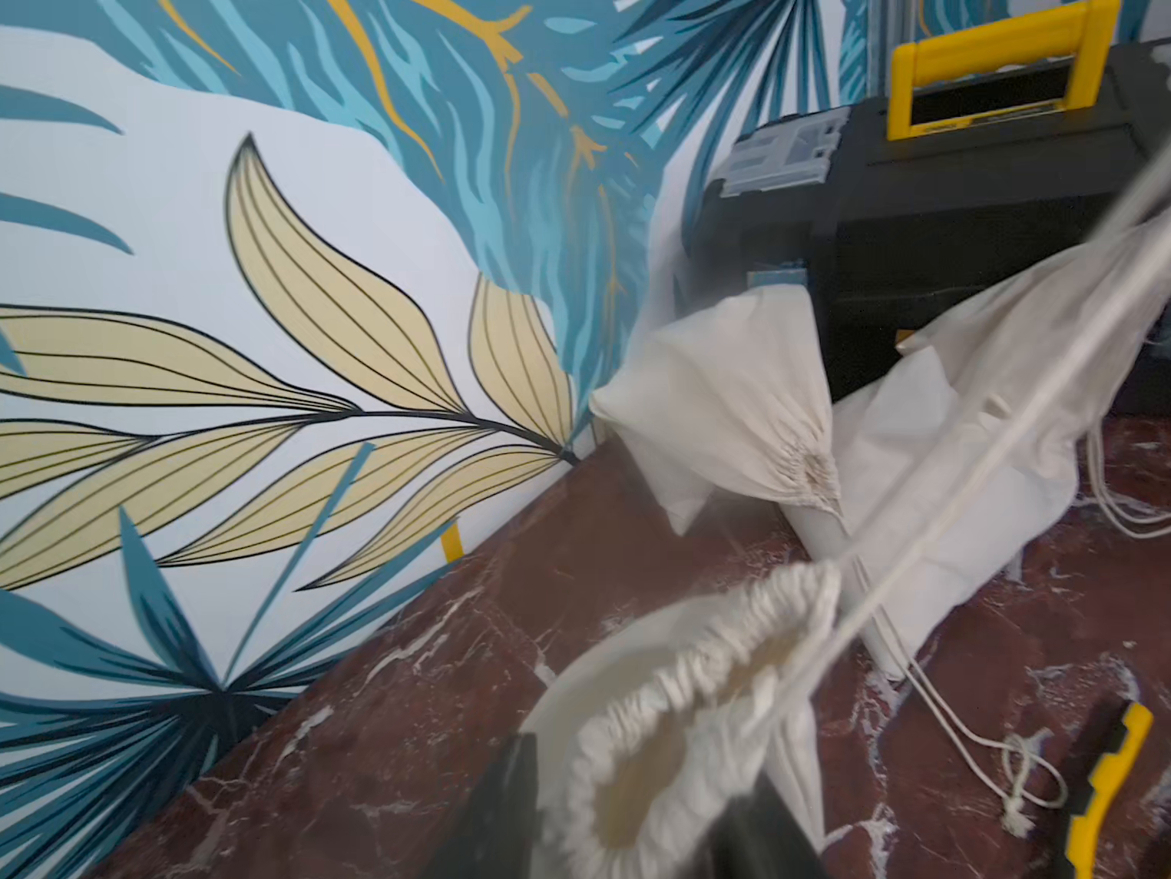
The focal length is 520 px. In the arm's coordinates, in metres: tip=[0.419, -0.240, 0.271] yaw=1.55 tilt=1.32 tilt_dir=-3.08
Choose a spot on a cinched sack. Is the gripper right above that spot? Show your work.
Cinched sack: at (735, 383)
Spot straight below the gripper: below the picture
Offset right in the picture ≈ 0.047 m
Offset up in the picture ≈ 0.257 m
Picture right, in the arm's axes = (cos(yaw), sin(yaw)) = (cos(1.55), sin(1.55)) = (0.021, 1.000)
Picture up, in the arm's axes = (-sin(yaw), cos(yaw)) = (-1.000, 0.021)
Move = offset right * picture right + offset up * picture up = 0.047 * (0.021, 1.000) + 0.257 * (-1.000, 0.021) = (-0.256, 0.052) m
Target = tip + move = (0.419, -0.240) + (-0.256, 0.052) = (0.163, -0.188) m
Length of the move = sqrt((-0.256)^2 + 0.052^2) = 0.261 m
Lined up (within 0.02 m)? 0.261 >= 0.02, so no
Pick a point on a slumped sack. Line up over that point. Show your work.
Slumped sack: at (1000, 416)
Spot straight below the gripper: below the picture
Offset right in the picture ≈ 0.201 m
Offset up in the picture ≈ 0.223 m
Picture right, in the arm's axes = (cos(yaw), sin(yaw)) = (cos(1.55), sin(1.55)) = (0.021, 1.000)
Picture up, in the arm's axes = (-sin(yaw), cos(yaw)) = (-1.000, 0.021)
Move = offset right * picture right + offset up * picture up = 0.201 * (0.021, 1.000) + 0.223 * (-1.000, 0.021) = (-0.219, 0.206) m
Target = tip + move = (0.419, -0.240) + (-0.219, 0.206) = (0.200, -0.034) m
Length of the move = sqrt((-0.219)^2 + 0.206^2) = 0.301 m
Lined up already (within 0.02 m)? 0.301 >= 0.02, so no
